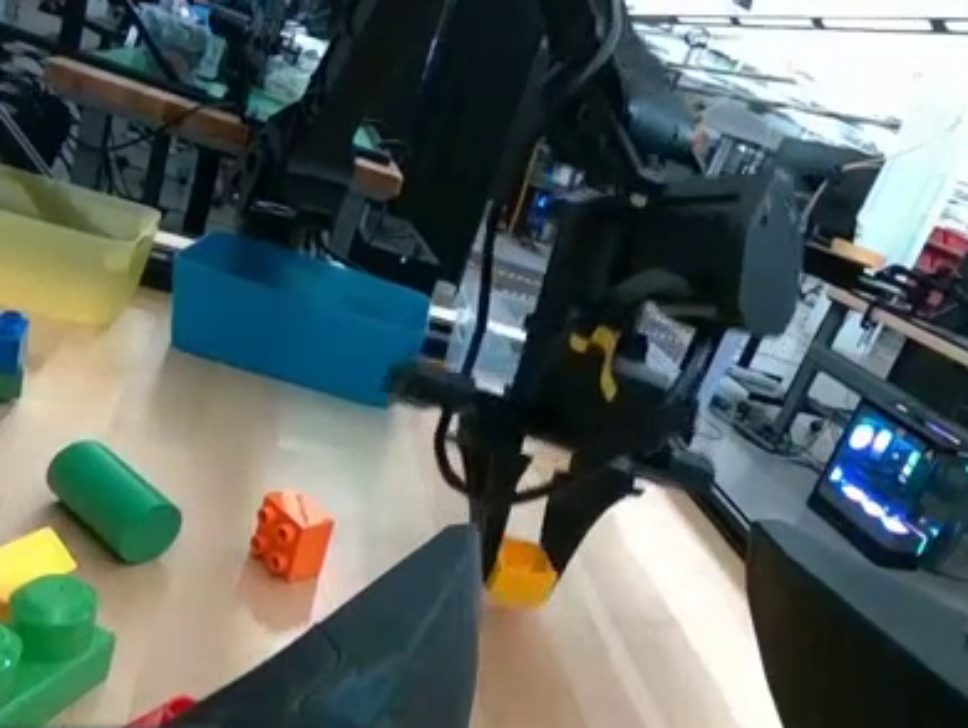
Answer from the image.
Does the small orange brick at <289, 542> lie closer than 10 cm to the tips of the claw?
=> No.
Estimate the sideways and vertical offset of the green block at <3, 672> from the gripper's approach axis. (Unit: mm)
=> Left 170 mm, down 100 mm.
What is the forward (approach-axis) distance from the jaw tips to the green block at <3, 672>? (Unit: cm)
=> 10.5 cm.
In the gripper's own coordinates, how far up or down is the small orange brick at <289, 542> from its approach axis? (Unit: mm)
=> Down 129 mm.
